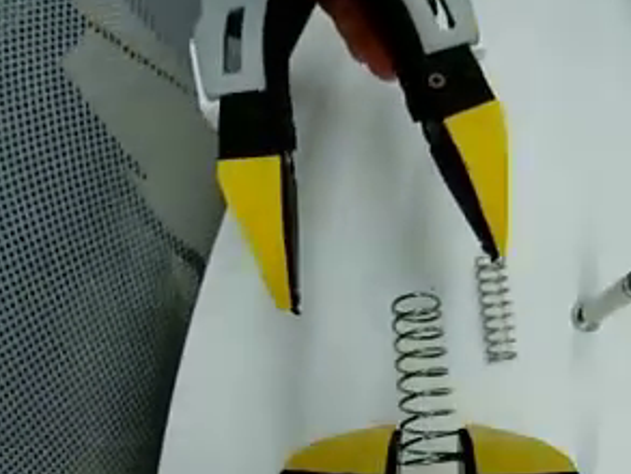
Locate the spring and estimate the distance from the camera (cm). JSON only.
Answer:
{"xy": [421, 369], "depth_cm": 20.3}

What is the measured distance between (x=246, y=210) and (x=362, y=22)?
0.310 ft

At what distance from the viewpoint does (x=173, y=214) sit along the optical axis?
275mm

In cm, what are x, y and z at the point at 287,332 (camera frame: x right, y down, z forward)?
(-1.5, 4.7, 22.3)

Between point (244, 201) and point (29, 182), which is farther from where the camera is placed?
point (29, 182)

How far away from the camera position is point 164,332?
0.27 meters

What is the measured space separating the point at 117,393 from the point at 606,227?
0.29 metres

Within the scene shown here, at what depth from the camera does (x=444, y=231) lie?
0.23m

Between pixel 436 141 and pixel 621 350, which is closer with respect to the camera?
pixel 436 141

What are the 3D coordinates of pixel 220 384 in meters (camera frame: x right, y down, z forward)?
(-0.050, 0.073, 0.219)

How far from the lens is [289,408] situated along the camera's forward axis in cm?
20.7

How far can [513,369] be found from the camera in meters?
0.19

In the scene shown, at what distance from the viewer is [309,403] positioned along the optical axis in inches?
8.13

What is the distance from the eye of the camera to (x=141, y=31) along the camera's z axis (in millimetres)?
223

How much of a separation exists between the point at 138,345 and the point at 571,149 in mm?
280

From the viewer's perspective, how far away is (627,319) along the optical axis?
191 millimetres

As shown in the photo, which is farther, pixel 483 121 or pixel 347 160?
pixel 347 160

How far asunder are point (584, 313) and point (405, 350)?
0.09 m
